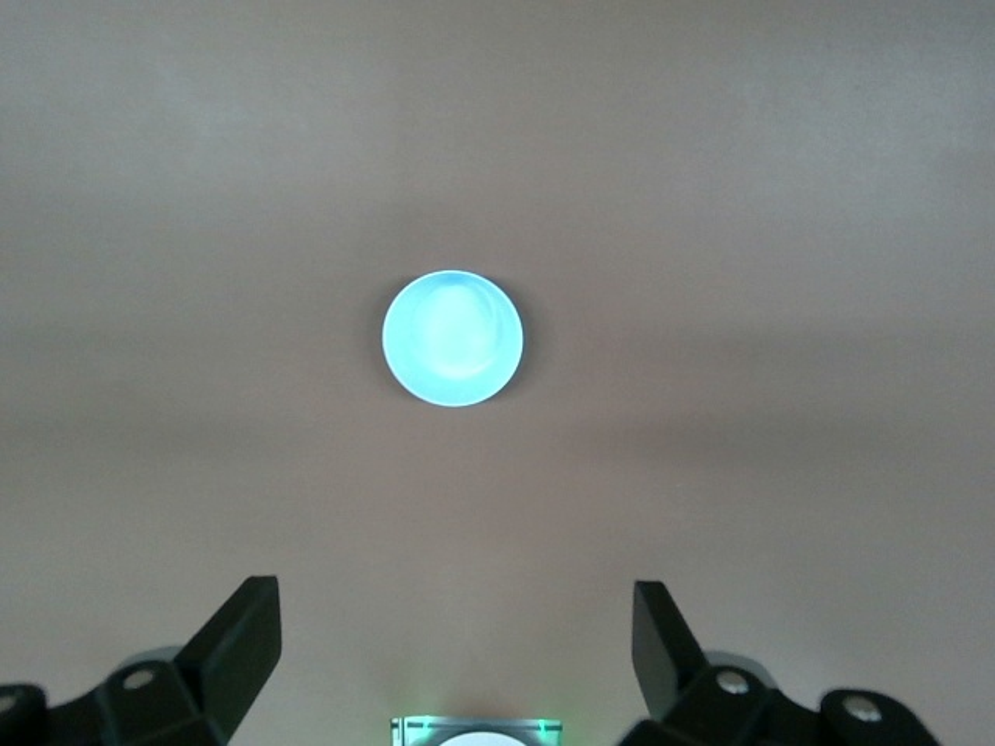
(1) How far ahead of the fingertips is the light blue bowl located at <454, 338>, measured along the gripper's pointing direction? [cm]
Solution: about 40.8 cm
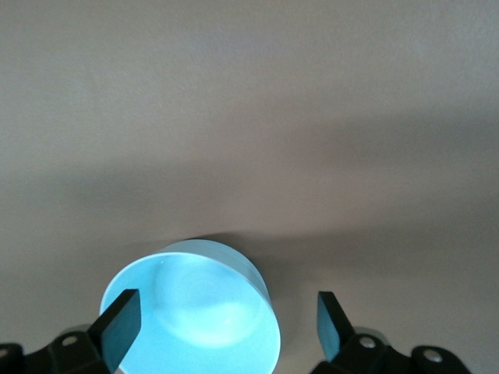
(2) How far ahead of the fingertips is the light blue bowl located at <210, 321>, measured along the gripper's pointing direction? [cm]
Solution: about 7.3 cm
